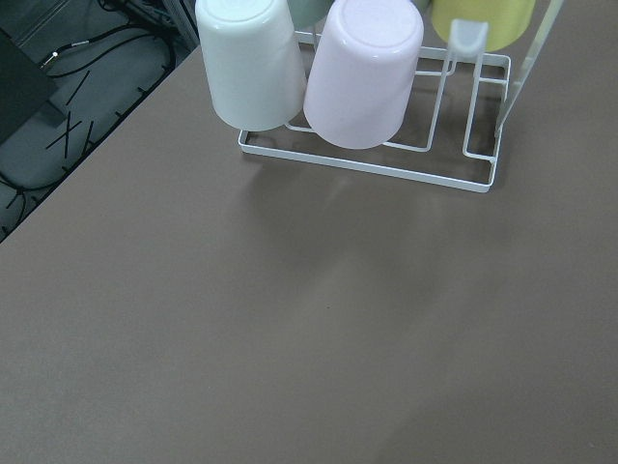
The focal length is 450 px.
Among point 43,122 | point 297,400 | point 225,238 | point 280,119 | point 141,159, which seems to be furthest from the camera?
point 43,122

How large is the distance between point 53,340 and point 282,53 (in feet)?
1.025

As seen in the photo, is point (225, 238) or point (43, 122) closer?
point (225, 238)

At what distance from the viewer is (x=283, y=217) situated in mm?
402

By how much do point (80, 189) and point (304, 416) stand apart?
0.980ft

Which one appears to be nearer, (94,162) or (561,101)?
(561,101)

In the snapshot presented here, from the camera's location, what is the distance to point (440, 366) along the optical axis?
1.142 ft

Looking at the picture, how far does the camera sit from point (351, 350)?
36.0cm

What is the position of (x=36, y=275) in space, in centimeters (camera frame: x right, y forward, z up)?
(-25.3, 41.4, -3.8)

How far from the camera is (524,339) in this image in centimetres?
34.6

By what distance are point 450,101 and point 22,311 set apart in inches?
17.13

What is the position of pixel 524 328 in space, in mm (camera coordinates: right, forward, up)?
(167, 349, -73)

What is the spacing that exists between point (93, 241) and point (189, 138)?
0.132m

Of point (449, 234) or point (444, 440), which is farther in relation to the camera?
point (449, 234)

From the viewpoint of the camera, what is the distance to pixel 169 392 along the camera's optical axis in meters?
0.368

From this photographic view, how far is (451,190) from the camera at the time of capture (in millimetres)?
390

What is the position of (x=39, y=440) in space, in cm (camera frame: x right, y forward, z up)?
(-22.3, 36.9, -17.0)

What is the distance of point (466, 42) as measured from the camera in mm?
247

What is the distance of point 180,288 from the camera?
39.4 cm

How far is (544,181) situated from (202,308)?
0.311 m

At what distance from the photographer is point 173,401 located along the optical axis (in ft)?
1.198

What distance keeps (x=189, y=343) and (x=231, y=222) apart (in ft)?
0.362

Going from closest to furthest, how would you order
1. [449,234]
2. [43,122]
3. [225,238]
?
[449,234] → [225,238] → [43,122]
